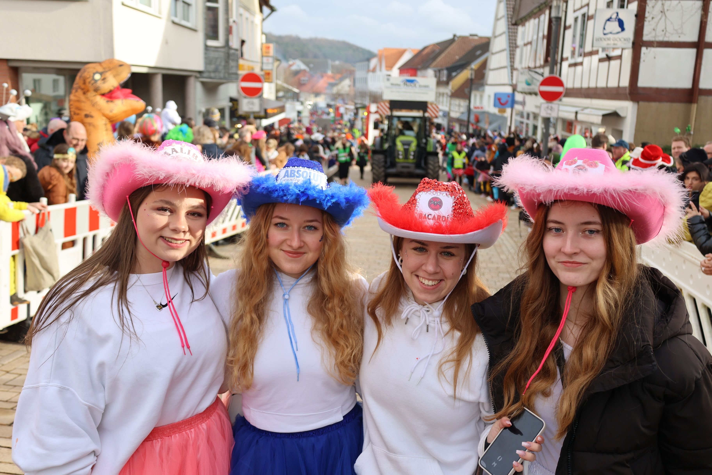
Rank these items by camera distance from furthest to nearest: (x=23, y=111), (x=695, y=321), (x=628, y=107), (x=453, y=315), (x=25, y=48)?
(x=628, y=107), (x=25, y=48), (x=23, y=111), (x=695, y=321), (x=453, y=315)

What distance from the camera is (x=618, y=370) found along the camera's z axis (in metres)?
1.98

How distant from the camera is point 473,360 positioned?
2340mm

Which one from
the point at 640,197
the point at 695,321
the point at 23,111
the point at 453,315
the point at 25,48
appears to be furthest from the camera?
the point at 25,48

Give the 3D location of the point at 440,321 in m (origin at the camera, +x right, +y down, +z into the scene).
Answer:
(0.34, 0.34, 2.44)

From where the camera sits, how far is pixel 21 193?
5.14 metres

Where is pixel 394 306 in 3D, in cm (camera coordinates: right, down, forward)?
(16, 29, 253)

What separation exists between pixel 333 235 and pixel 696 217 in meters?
3.37

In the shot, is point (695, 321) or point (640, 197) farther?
point (695, 321)

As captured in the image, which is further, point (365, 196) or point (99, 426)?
point (365, 196)

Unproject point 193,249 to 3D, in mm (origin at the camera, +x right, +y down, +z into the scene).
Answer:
(-651, 47, 2410)

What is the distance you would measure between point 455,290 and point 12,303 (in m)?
3.94

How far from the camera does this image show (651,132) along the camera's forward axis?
15633mm

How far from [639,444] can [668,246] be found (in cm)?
381

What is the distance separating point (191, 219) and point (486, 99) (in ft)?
141

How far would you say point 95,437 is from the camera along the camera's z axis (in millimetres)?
2164

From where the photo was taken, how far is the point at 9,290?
476 cm

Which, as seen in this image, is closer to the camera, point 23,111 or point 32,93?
point 23,111

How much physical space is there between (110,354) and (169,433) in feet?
1.38

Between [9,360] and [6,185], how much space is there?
1358 mm

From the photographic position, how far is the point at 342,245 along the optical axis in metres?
2.71

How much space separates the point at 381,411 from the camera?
2.47 metres

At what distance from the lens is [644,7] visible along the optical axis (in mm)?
14898
